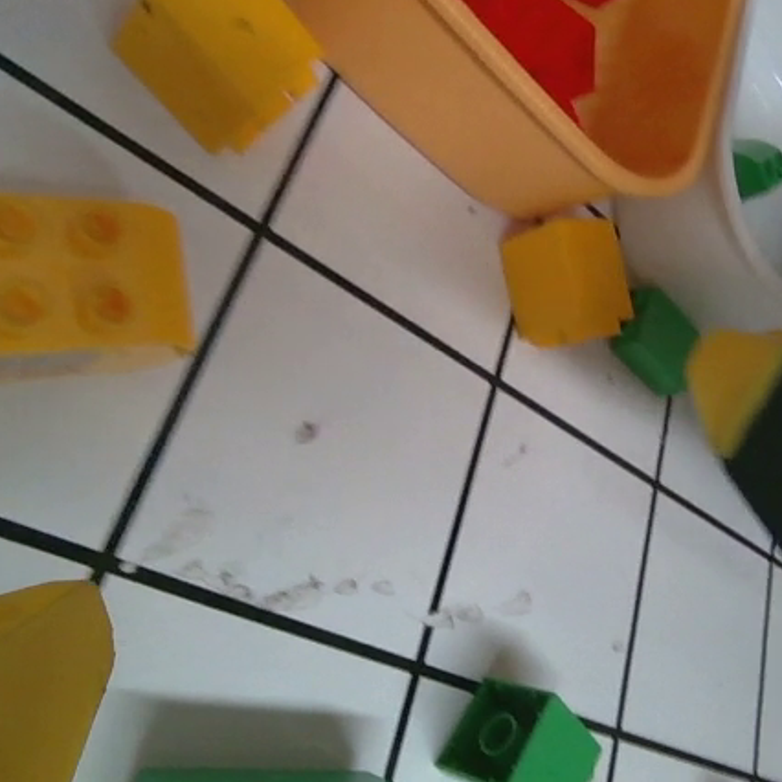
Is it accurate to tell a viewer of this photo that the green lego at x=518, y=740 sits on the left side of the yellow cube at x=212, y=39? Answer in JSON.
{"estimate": "no"}
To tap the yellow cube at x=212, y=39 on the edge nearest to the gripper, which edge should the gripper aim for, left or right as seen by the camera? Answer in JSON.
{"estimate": "right"}
